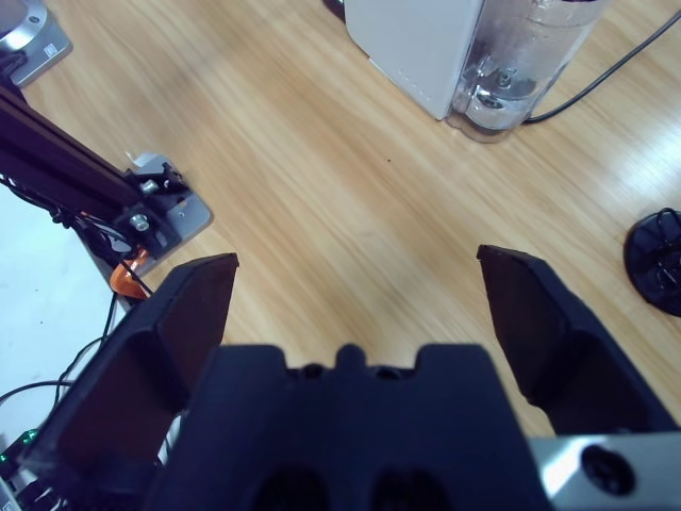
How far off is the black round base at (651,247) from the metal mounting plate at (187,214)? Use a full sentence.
distance from the metal mounting plate at (187,214) to the black round base at (651,247) is roughly 48.9 centimeters
